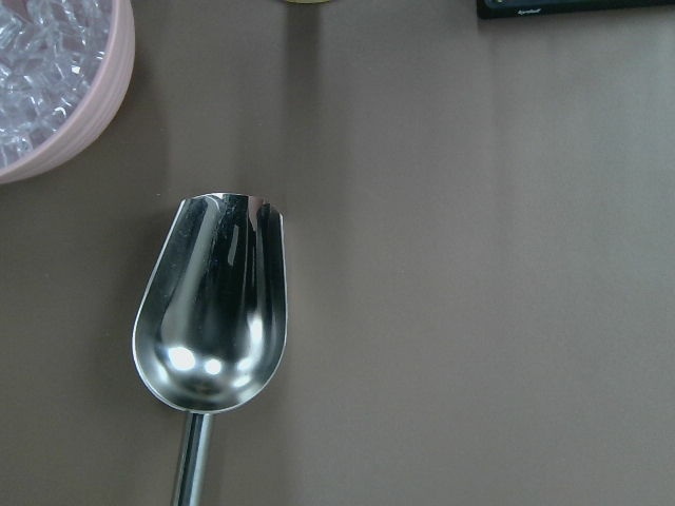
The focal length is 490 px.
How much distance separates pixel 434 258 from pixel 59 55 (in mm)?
283

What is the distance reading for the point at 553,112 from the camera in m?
0.359

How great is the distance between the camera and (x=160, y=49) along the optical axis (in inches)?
14.04

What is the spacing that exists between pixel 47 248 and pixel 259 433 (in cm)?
20.5

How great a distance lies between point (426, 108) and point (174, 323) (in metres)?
0.234

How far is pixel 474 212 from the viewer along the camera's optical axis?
358 mm

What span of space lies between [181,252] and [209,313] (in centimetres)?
4.5

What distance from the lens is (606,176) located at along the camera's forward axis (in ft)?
1.178

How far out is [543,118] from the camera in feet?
1.177

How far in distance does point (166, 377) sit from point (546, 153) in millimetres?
308

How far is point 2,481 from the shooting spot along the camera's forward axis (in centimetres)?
35.1

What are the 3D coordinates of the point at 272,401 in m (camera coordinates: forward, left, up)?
(0.355, 0.048, -0.109)

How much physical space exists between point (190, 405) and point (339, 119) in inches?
8.70

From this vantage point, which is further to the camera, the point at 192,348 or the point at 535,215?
the point at 535,215

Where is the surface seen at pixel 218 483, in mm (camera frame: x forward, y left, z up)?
(354, 87, -168)

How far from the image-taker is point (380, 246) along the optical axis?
0.357 m

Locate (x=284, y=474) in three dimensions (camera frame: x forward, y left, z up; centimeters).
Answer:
(35.4, 4.0, -16.3)

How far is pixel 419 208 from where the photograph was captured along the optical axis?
1.172 ft

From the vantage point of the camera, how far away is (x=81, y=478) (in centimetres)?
35.2

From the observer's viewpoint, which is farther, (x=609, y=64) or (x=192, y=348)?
(x=609, y=64)

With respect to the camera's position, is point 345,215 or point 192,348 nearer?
point 192,348
